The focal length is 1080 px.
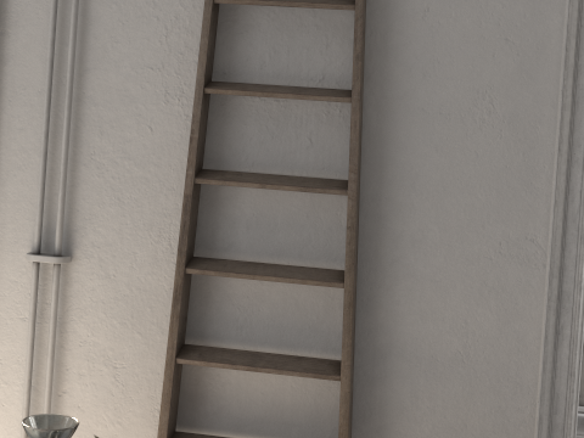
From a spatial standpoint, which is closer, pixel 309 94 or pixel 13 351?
pixel 309 94

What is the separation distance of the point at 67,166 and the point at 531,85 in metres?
1.36

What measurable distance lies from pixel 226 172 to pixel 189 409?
2.31ft

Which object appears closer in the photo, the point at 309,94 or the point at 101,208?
the point at 309,94

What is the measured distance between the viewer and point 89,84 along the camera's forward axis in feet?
10.4

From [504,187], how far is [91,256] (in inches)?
47.9

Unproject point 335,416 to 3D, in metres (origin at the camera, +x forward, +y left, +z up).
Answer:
(3.14, -0.12, -0.56)

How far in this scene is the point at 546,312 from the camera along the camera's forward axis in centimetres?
299

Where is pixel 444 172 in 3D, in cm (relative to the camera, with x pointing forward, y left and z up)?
(304, -43, 13)

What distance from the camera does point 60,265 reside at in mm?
3195

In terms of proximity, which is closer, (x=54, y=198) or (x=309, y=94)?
(x=309, y=94)

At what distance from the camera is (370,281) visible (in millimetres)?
3094

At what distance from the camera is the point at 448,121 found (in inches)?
119

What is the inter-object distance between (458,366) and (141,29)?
1.33m

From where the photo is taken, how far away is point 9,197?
10.6ft

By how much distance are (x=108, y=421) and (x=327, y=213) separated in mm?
901

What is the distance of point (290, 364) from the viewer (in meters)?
3.08

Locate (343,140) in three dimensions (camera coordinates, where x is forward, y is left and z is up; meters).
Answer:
(3.07, -0.15, 0.22)

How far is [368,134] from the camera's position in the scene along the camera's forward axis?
3063mm

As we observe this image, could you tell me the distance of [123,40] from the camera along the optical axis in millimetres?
3148

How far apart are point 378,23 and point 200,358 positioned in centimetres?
107
